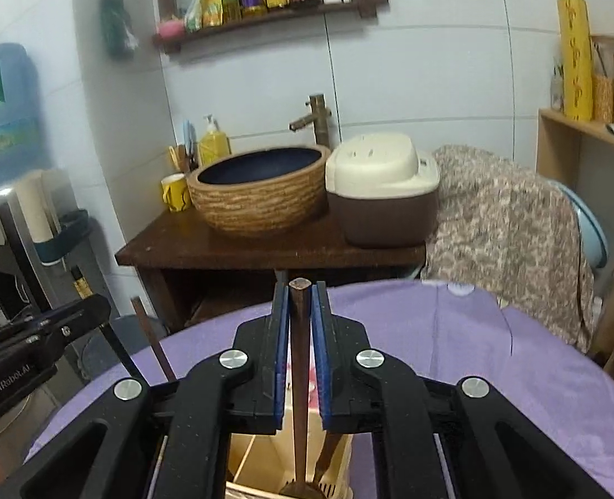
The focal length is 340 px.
Query: Could you check which is nearer to the camera, point <460, 423> or point <444, 289>? Return JSON.
Result: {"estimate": "point <460, 423>"}
Query: Find the depth of point <447, 410>. Use metres. Return JSON.
Result: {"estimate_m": 0.067}
Query: please estimate depth for point <327, 53>
Use metres. Return JSON.
Result: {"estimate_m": 0.921}
Query: distance camera point <200, 5>
Use metres. Return JSON.
Result: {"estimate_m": 0.813}
